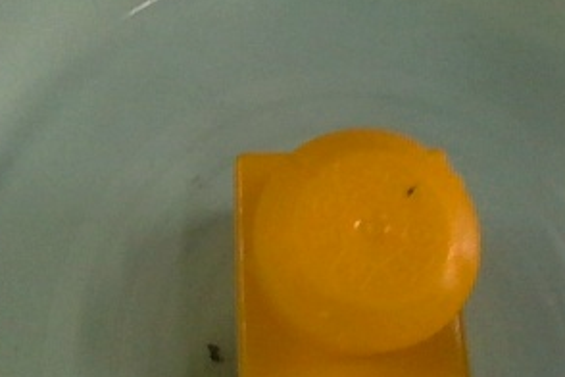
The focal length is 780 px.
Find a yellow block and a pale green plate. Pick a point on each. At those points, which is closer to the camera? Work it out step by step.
Yellow block: at (362, 362), depth ≈ 9.3 cm
Pale green plate: at (85, 89), depth ≈ 15.2 cm
Comparison: 9.3 < 15.2
Closer: yellow block
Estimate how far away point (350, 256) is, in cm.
9.1
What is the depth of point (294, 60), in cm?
15.6
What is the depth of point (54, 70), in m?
0.151
